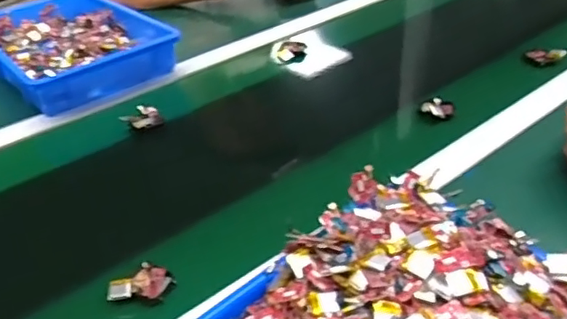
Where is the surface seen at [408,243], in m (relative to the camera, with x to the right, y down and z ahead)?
(0.098, 0.066, 0.458)

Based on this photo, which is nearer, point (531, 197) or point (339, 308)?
point (339, 308)

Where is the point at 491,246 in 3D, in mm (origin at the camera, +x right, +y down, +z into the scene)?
(159, 67, 455)

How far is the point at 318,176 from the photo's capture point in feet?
4.97

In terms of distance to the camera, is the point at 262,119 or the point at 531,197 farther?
the point at 262,119

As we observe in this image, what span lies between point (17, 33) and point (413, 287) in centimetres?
85.7

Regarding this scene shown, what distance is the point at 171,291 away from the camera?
0.52m

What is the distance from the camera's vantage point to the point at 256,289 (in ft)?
1.57

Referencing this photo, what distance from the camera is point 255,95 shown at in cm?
141.4

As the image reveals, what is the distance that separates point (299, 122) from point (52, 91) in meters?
0.80

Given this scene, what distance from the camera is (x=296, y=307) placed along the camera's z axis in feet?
1.39

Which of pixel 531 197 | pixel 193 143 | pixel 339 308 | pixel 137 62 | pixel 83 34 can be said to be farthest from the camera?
pixel 193 143

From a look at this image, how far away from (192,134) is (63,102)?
0.65 m

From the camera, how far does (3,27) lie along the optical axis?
0.97m

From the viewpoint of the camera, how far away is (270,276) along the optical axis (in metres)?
0.48

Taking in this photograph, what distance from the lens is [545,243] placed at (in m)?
0.67

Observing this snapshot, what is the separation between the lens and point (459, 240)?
444 mm

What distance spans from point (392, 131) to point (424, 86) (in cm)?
13.1

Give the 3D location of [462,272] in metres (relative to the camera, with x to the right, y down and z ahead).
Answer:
(0.130, 0.082, 0.431)

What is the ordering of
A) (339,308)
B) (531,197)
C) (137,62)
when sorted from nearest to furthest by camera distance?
1. (339,308)
2. (531,197)
3. (137,62)

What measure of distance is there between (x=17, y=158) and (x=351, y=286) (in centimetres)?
48.5

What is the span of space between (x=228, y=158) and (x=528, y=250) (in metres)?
0.98

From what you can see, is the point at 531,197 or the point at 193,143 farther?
the point at 193,143
